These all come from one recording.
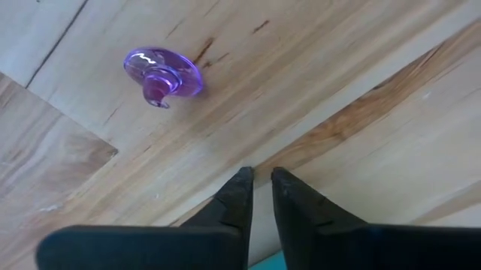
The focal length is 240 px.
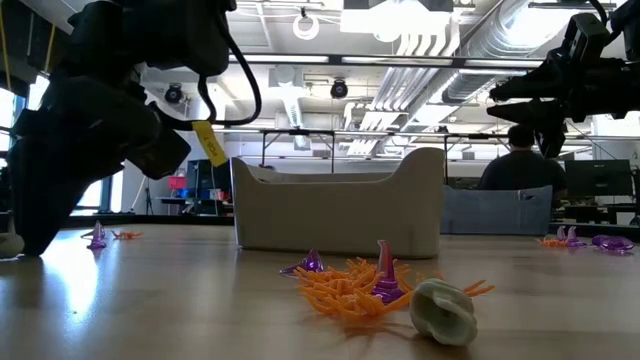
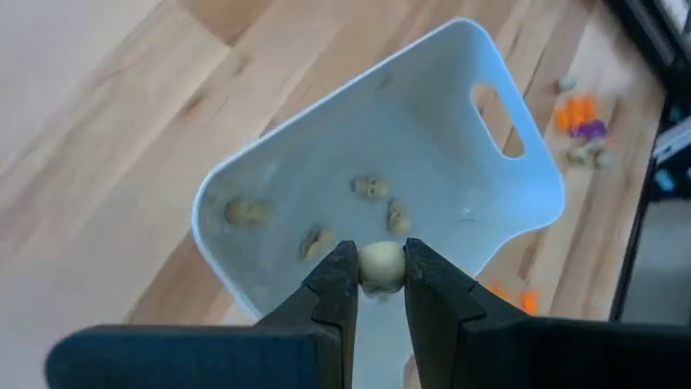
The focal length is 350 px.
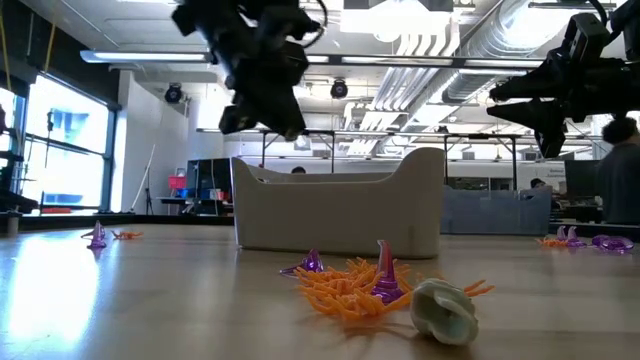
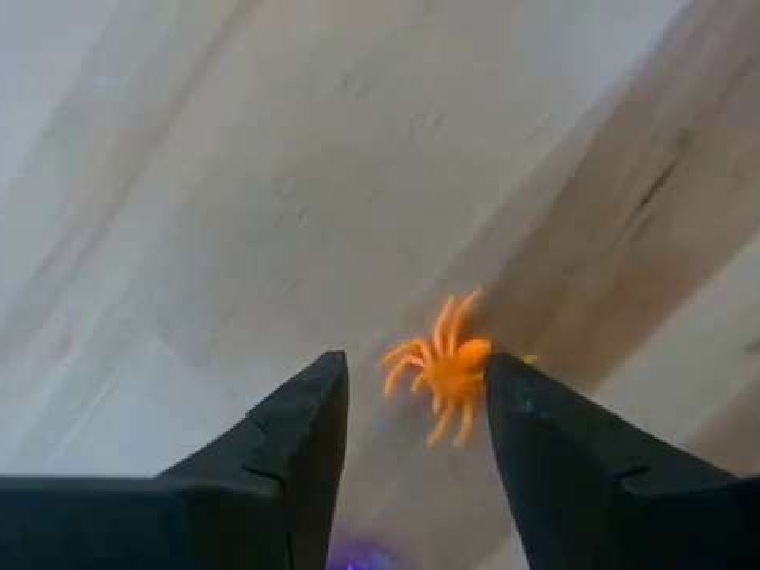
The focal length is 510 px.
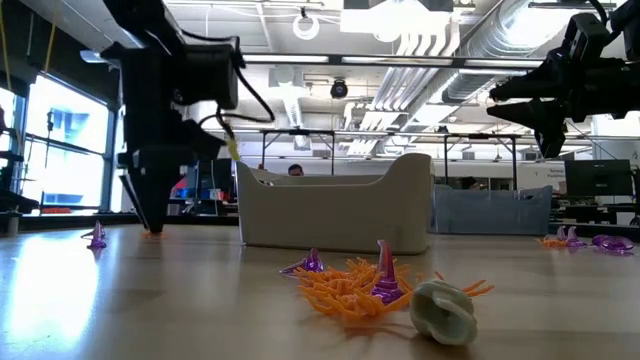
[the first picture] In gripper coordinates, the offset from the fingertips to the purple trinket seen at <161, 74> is 34 millimetres to the left, 48 millimetres up and 22 millimetres back.
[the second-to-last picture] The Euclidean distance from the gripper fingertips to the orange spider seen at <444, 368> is 9 millimetres.
